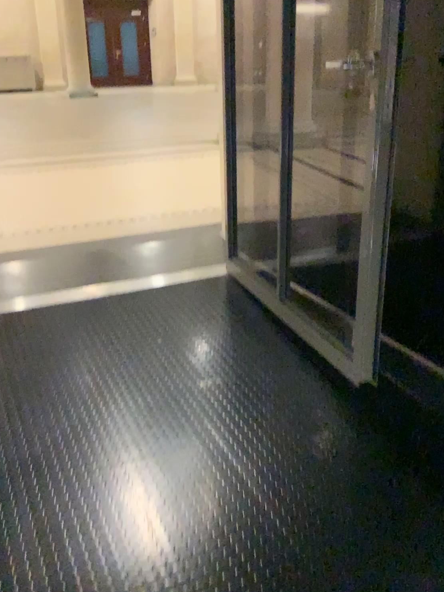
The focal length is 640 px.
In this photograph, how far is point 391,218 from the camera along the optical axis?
7.16ft

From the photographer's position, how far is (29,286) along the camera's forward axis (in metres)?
3.28

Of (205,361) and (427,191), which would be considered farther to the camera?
(205,361)

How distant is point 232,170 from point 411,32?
53.9 inches

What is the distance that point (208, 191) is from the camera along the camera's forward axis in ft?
15.3

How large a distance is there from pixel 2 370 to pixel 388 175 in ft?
5.23

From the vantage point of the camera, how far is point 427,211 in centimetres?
209

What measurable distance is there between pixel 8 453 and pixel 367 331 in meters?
1.20

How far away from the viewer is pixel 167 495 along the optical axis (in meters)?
1.80

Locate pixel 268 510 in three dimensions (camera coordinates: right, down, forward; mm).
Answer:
(131, 602, 1776)

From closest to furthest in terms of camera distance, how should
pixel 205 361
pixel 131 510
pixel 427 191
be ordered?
pixel 131 510 < pixel 427 191 < pixel 205 361

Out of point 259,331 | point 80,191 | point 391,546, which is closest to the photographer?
point 391,546

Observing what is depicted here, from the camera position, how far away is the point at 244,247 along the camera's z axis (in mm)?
3191

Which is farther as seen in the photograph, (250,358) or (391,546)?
(250,358)

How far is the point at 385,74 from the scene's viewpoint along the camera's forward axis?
1.84 m

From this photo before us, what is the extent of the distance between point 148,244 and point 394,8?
88.3 inches

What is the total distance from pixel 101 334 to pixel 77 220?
1.71 metres

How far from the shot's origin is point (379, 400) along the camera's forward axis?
225 cm

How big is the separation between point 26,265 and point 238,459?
2.01 meters

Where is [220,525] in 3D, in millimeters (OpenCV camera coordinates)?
(-3, 619, 1708)

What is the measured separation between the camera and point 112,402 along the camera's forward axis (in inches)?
88.6

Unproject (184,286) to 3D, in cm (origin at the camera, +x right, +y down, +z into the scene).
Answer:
(-19, -5, 329)

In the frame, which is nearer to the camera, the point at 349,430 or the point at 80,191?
the point at 349,430
